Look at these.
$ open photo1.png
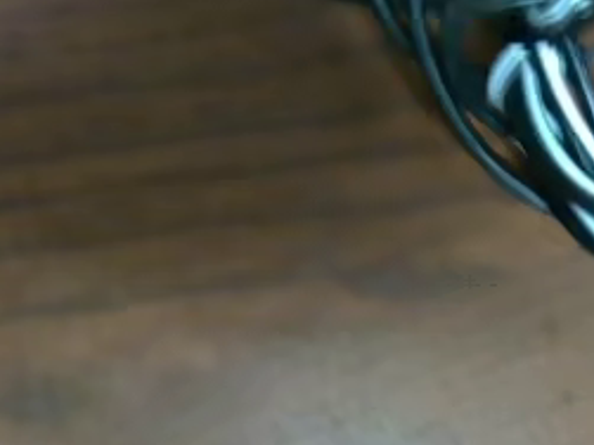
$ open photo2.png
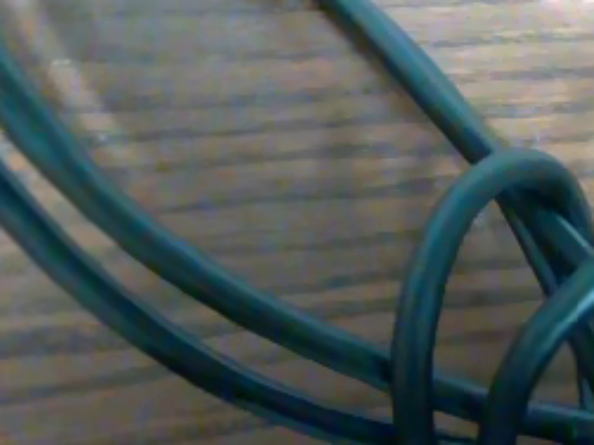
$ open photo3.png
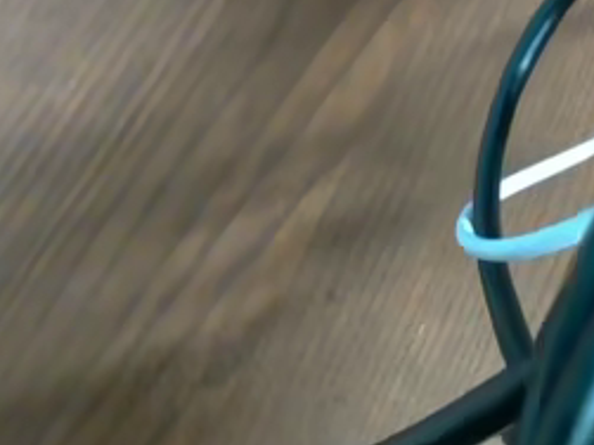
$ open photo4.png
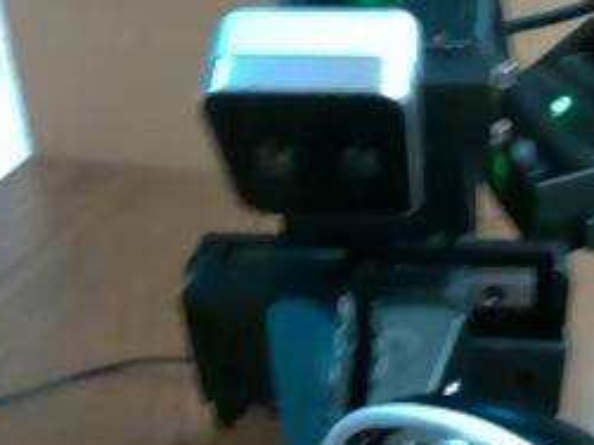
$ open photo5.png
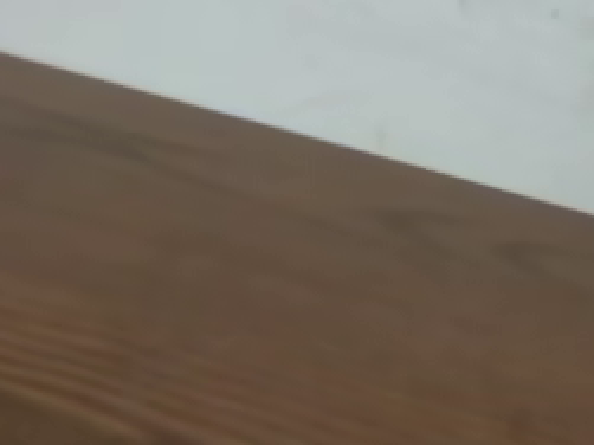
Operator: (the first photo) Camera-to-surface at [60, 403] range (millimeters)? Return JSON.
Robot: {"estimate_mm": 179}
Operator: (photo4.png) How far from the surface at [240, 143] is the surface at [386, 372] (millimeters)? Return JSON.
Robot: {"estimate_mm": 58}
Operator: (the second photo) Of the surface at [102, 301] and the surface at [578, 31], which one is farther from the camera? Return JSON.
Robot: {"estimate": "surface at [578, 31]"}
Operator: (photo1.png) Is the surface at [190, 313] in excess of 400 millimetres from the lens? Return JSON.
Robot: {"estimate": false}
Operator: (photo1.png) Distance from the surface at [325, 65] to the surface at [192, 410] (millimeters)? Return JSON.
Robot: {"estimate_mm": 88}
